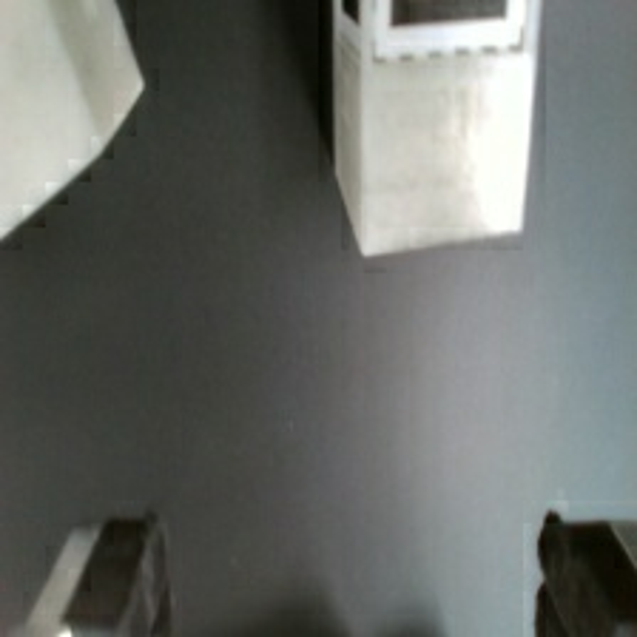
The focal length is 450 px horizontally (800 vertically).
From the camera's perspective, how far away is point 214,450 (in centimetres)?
12.1

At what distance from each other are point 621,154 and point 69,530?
156mm

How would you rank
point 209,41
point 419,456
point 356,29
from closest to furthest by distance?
point 356,29, point 209,41, point 419,456

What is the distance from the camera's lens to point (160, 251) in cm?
10.6

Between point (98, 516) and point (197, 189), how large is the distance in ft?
0.19

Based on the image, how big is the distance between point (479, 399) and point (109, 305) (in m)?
0.10

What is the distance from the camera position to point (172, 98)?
3.89 inches

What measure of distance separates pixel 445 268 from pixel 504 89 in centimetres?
4.6

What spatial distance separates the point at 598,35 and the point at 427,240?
0.06 m

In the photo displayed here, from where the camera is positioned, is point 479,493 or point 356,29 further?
point 479,493

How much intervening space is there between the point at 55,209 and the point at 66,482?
0.138 feet

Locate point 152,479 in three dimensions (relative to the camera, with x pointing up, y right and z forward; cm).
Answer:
(-2.5, -4.6, 12.1)

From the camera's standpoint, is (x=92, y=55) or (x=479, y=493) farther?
(x=479, y=493)

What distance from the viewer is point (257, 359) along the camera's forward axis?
116 millimetres

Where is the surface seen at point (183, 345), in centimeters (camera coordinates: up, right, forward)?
(-0.5, -3.5, 11.3)

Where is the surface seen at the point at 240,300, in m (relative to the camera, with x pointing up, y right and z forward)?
(0.002, -0.021, 0.112)

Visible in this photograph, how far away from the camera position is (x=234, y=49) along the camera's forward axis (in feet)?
0.32

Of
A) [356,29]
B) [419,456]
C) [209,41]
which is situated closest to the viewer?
[356,29]

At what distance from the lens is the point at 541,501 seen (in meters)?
0.14

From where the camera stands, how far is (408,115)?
2.88 inches

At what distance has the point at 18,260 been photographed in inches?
4.04

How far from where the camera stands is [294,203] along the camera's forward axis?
4.24 inches
